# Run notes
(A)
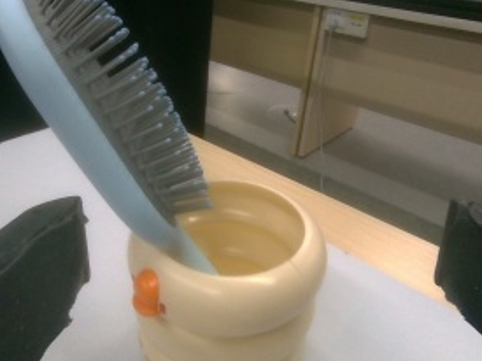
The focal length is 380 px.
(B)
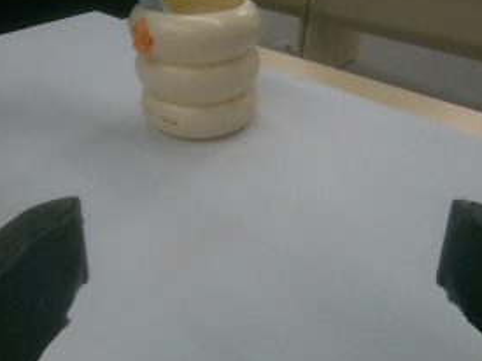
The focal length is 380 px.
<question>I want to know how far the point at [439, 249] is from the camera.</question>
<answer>234 mm</answer>
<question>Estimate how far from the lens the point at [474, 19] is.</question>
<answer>1362 mm</answer>
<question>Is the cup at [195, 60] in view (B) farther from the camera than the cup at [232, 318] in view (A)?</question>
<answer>Yes</answer>
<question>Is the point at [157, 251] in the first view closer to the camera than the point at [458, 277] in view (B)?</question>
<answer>No</answer>
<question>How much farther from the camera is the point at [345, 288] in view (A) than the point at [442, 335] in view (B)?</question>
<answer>106 mm</answer>
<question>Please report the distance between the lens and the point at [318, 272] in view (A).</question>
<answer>183 mm</answer>
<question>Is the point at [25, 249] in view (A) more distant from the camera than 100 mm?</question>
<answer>No</answer>
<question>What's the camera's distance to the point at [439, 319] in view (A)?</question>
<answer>278 mm</answer>
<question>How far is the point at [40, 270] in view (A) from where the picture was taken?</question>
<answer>69 mm</answer>
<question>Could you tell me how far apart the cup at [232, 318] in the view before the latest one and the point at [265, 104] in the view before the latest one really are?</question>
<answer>2406 mm</answer>
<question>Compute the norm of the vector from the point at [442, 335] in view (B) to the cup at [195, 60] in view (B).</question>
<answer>226 mm</answer>
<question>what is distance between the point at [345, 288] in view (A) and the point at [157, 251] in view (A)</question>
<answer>178 mm</answer>
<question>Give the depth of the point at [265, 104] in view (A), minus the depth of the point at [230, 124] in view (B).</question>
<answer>2185 mm</answer>
